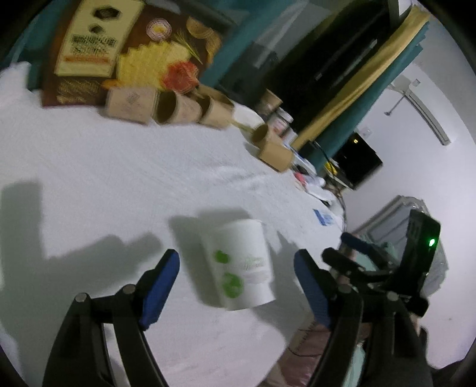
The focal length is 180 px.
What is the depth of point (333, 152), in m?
1.046
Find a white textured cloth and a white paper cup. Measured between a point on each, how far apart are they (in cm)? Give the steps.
White textured cloth: pixel (119, 192), depth ≈ 18.7 cm
White paper cup: pixel (237, 251), depth ≈ 16.2 cm
Gap across the image ≈ 15.2 cm
Depth gap = 18.7 − 16.2 = 2.5 cm
Total distance = √(gap across the image² + depth gap²) = √(15.2² + 2.5²) = 15.4 cm
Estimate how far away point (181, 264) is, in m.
0.184
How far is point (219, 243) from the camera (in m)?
0.168
